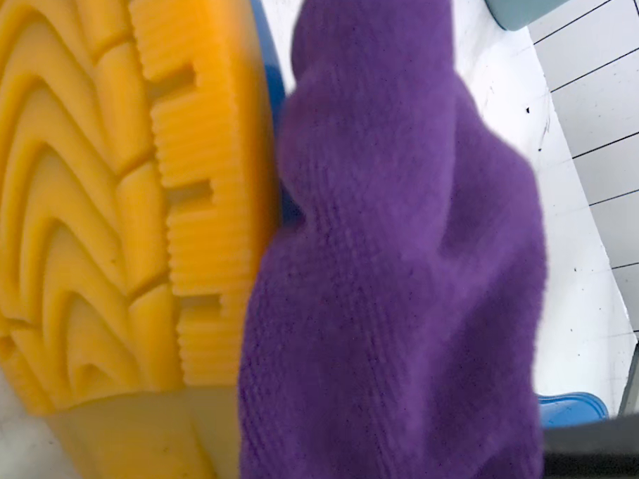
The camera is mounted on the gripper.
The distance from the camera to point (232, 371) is 7.2 centimeters.
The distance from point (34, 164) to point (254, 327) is 5.5 centimeters.
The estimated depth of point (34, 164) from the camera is 8.4 centimeters.
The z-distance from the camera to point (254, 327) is 6.3 centimeters.
